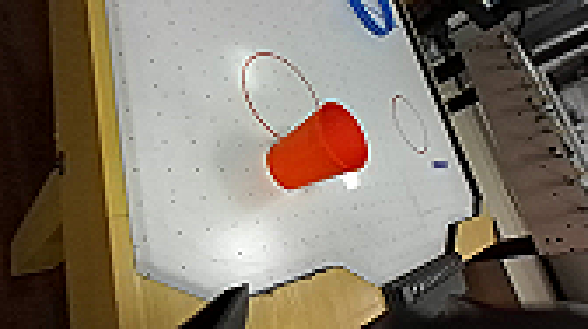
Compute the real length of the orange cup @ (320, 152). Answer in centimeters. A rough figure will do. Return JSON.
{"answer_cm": 10}
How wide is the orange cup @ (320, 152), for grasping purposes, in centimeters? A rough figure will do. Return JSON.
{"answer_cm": 6}
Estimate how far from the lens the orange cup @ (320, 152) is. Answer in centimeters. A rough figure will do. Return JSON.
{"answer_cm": 28}
